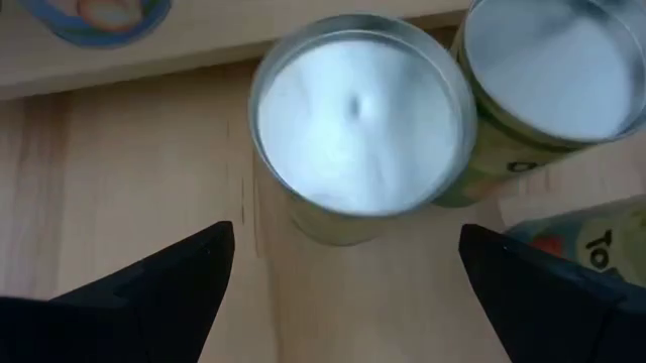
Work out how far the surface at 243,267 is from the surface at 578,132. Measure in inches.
6.1 in

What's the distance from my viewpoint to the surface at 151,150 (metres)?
0.189 m

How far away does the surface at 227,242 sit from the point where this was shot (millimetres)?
99 mm

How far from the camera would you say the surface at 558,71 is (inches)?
4.2 in

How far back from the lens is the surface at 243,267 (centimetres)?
17.3 cm

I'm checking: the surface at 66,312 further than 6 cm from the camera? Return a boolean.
False

